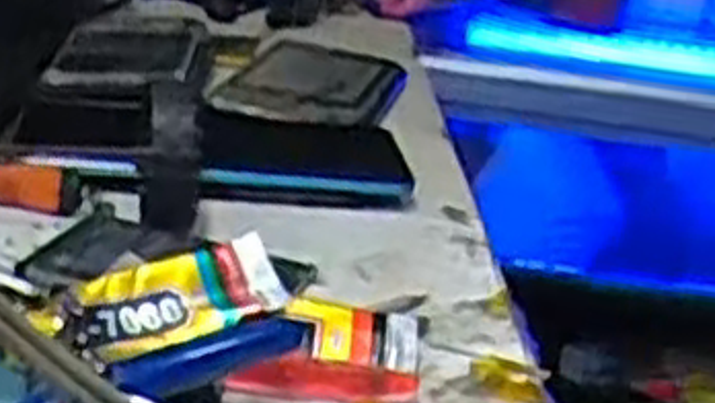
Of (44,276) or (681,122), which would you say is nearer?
(44,276)

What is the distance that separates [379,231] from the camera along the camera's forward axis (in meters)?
0.535

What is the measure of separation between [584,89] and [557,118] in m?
0.040

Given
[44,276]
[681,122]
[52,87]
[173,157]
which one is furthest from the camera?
[681,122]

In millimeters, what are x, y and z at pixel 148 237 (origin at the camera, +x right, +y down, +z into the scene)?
(-74, 13, 481)

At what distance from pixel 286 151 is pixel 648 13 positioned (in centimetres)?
67.4

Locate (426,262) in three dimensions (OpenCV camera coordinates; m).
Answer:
(0.025, 0.022, 0.505)

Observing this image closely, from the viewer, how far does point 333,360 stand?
1.273 ft

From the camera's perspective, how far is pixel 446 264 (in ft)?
1.661

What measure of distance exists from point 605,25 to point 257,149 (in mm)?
654

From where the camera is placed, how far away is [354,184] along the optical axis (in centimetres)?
56.4

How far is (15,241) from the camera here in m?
0.485

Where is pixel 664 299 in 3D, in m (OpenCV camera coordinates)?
(0.268, 0.086, 1.204)

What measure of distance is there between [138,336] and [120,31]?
15.34 inches

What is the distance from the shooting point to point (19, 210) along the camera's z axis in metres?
0.515

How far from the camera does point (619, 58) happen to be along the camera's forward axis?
1253 mm

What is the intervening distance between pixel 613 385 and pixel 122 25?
2.456 feet

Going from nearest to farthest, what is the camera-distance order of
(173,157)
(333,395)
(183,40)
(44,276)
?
(333,395)
(44,276)
(173,157)
(183,40)

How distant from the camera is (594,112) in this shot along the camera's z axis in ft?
3.317

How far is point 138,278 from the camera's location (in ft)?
1.279

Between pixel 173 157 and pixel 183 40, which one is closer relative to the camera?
pixel 173 157

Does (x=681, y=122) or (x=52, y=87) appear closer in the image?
(x=52, y=87)

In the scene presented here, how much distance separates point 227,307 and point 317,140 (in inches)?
9.73
